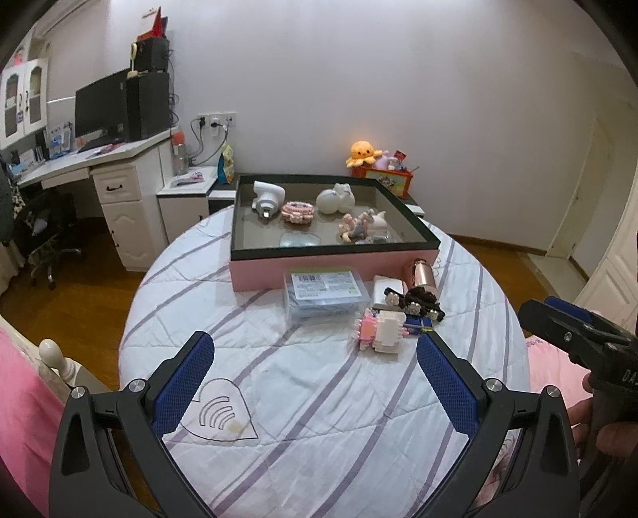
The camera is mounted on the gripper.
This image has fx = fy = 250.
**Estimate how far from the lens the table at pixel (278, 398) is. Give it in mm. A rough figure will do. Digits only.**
188

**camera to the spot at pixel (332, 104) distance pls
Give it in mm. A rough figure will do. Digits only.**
1213

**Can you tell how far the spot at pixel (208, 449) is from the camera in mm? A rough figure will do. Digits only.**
140

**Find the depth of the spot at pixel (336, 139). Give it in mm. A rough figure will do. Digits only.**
1352

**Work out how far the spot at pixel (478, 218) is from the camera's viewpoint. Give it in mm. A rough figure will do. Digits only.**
1750

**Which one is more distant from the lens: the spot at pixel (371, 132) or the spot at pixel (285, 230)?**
spot at pixel (371, 132)

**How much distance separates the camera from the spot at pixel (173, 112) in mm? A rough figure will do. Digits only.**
1122

